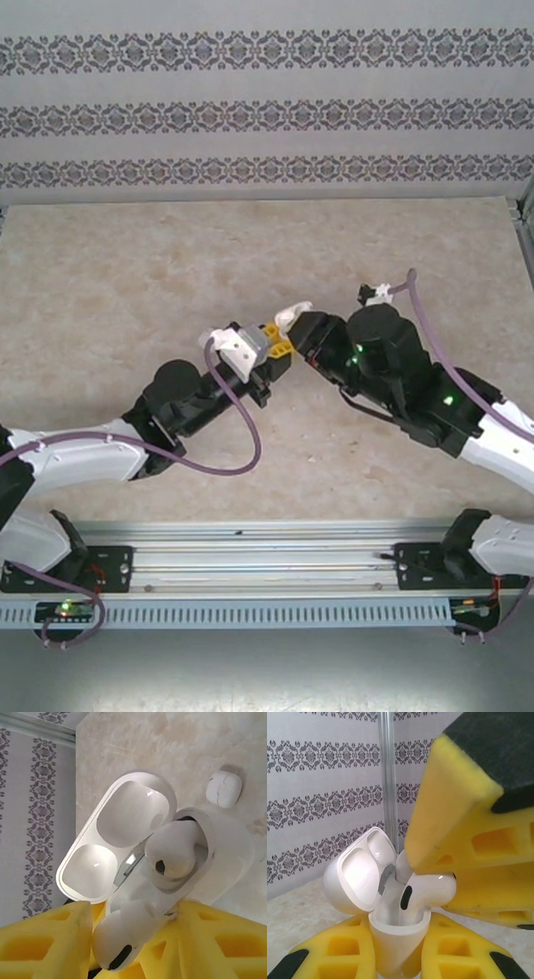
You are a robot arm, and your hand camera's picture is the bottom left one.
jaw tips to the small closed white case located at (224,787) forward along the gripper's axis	27.9 centimetres
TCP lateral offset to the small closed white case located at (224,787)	Right: 11.6 centimetres
